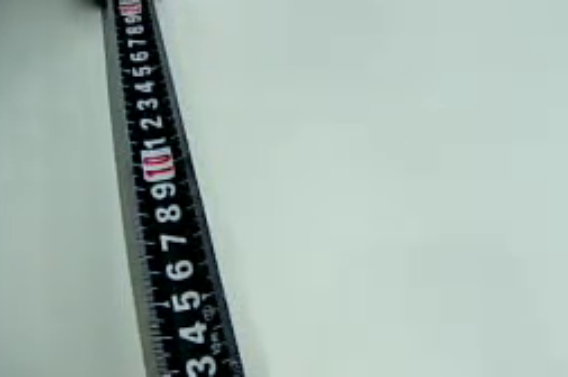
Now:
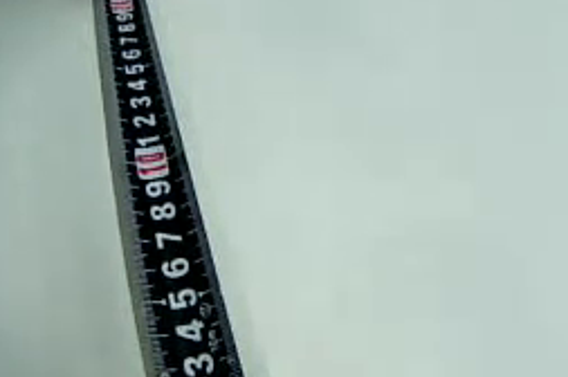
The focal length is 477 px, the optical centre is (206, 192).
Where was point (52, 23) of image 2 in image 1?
[60, 40]
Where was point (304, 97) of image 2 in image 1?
[325, 130]
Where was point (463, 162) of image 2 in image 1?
[487, 202]
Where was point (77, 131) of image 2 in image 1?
[85, 160]
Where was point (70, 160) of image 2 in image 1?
[78, 192]
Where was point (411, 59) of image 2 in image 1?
[435, 89]
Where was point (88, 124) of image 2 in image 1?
[97, 153]
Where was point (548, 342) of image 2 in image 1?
out of view
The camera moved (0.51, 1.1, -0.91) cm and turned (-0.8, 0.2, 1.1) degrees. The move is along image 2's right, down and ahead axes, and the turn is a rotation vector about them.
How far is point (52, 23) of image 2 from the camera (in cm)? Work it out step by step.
Match in image 1: (60, 40)
Lens distortion: too large to triangulate
Depth: about 23.1 cm
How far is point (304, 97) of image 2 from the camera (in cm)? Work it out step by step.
Match in image 1: (325, 130)
Lens distortion: small
With the camera's turn undone = (325, 130) rotated by (0.8, -0.2, -1.1) degrees = (322, 121)
Shift in y = 121 - 97 = 24 px
Pixels from centre = 121 - 192 = -71 px
Depth = (focal length * move down - pixels from centre * move ahead) / shift = (477 * 1.1 - (-71) * (-0.91)) / 24 = (524.7 - 64.61) / 24 = 460.09 / 24 = 19.2 cm
